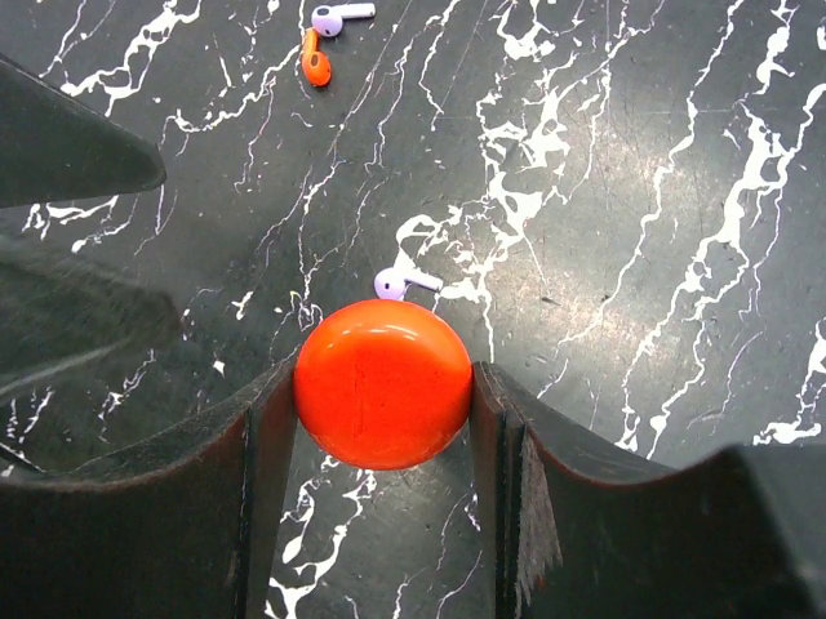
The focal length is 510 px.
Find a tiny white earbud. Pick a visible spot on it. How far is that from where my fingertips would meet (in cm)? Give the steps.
Where the fingertips would meet: at (386, 371), depth ≈ 14.9 cm
Tiny white earbud: at (391, 283), depth ≈ 24.5 cm
Ahead = object depth - fingertip depth = 24.5 - 14.9 = 9.6 cm
Right of the fingertips ≈ -0.3 cm
Down from the fingertips ≈ -3.2 cm
Straight-line distance = √(ahead² + right² + down²) = √(9.6² + (-0.3)² + (-3.2)²) = 10.1 cm
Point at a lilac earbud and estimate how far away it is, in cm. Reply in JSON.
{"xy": [333, 19], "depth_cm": 25.6}
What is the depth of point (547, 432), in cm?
9.0
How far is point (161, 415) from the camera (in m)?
0.27
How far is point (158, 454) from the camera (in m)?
0.08
